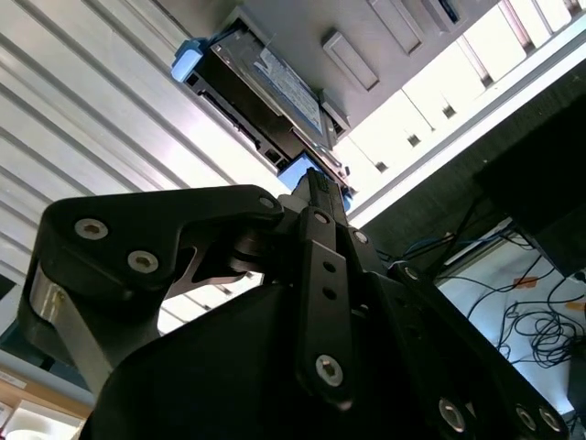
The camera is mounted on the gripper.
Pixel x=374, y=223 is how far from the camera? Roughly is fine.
1.36 meters
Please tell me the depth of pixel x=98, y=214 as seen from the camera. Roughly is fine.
0.08 meters
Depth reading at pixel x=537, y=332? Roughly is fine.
1.48 meters
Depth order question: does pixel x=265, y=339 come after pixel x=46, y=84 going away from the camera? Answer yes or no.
no
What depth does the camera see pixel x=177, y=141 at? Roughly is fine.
0.35 meters
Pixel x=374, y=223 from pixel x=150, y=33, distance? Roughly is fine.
1.16 meters
